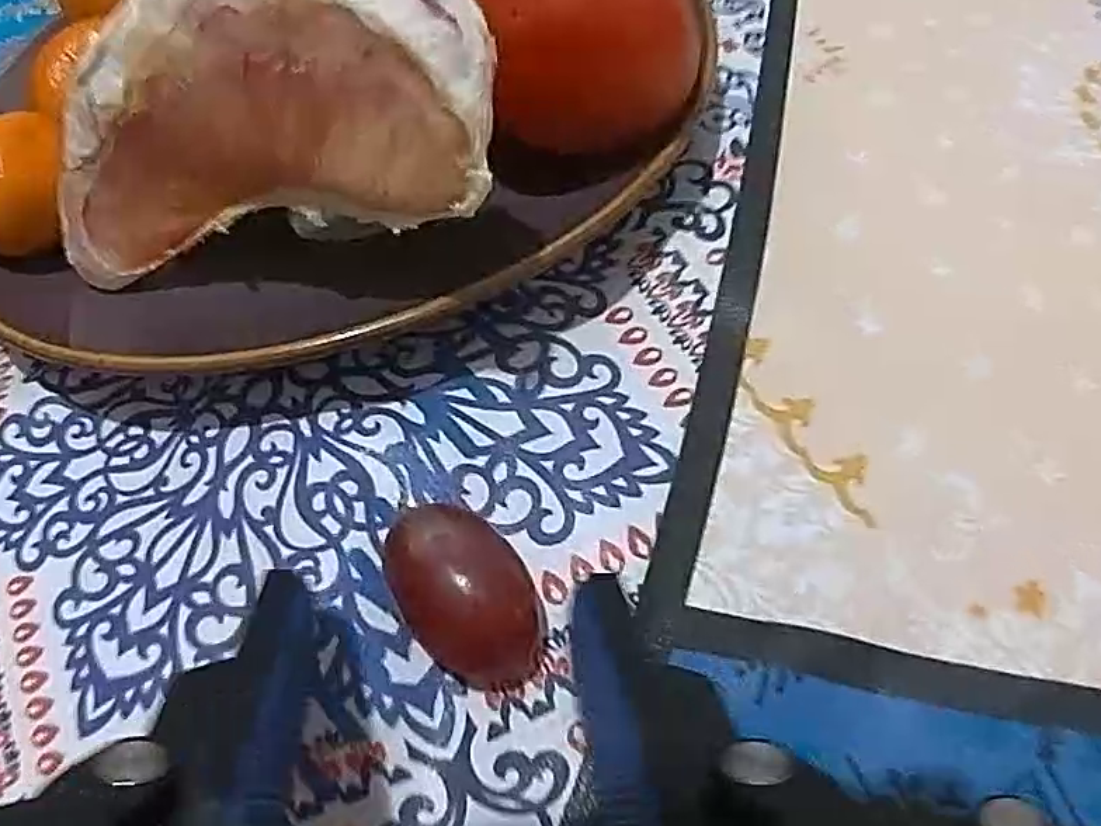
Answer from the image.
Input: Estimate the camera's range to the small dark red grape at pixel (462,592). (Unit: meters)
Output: 0.123 meters from the camera.
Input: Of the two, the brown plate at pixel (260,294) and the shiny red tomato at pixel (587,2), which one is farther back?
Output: The brown plate is deeper.
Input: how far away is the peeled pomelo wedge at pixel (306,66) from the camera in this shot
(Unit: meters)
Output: Roughly 0.120 meters.
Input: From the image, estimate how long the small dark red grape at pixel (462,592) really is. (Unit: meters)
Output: It's 0.031 meters long.
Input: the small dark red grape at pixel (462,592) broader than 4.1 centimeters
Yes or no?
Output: no
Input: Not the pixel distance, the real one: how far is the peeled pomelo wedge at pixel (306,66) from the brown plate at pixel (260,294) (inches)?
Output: Just about 2.2 inches.
